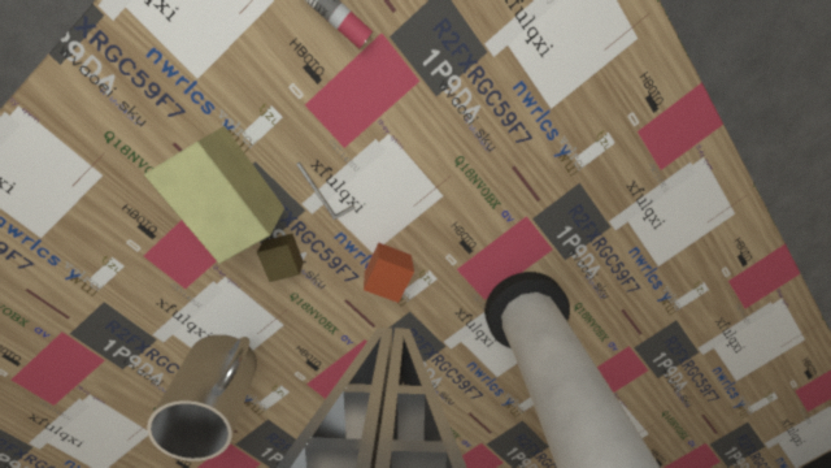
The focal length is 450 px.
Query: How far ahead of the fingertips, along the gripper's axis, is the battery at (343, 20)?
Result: About 26.8 centimeters, forward only.
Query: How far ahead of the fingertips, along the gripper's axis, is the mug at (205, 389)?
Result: About 20.5 centimeters, forward only.
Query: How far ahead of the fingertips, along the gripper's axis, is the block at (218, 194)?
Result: About 21.4 centimeters, forward only.
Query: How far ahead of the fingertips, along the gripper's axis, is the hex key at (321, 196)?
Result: About 28.6 centimeters, forward only.
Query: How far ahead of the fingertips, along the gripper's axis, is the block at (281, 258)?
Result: About 26.0 centimeters, forward only.
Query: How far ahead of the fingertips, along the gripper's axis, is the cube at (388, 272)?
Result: About 26.3 centimeters, forward only.
